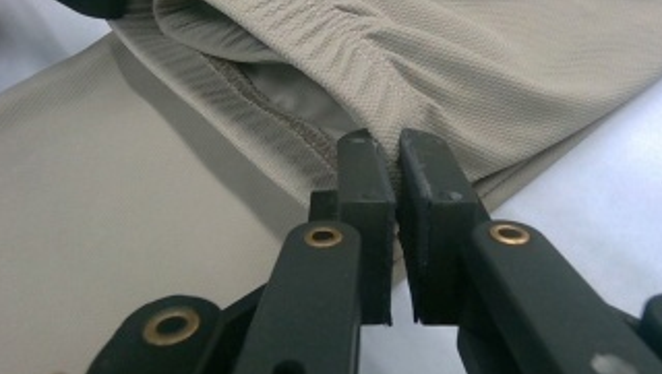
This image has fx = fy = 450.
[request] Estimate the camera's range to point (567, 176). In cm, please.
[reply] 13 centimeters
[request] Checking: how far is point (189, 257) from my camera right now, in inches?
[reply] 5 inches
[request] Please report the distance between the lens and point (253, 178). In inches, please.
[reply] 5 inches
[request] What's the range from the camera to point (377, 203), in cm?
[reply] 8 centimeters
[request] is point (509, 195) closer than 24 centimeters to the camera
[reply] yes
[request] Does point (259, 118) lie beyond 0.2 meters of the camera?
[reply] no
